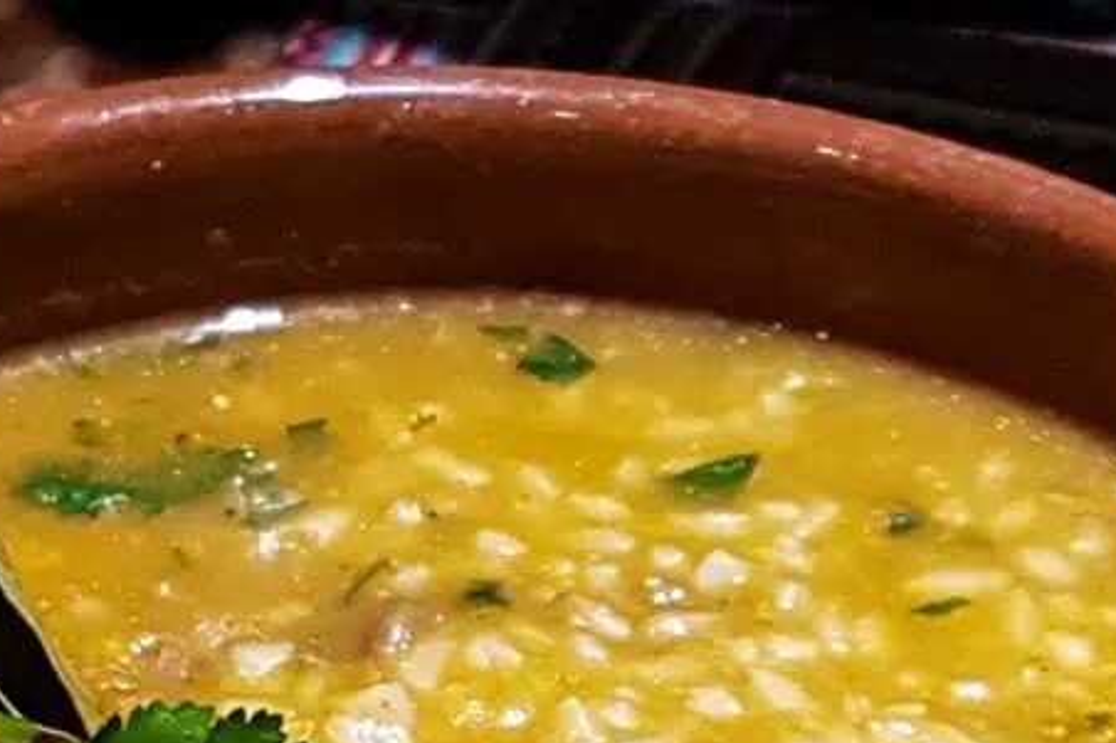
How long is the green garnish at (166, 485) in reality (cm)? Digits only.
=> 3.6
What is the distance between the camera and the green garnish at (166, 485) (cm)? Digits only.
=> 50.7
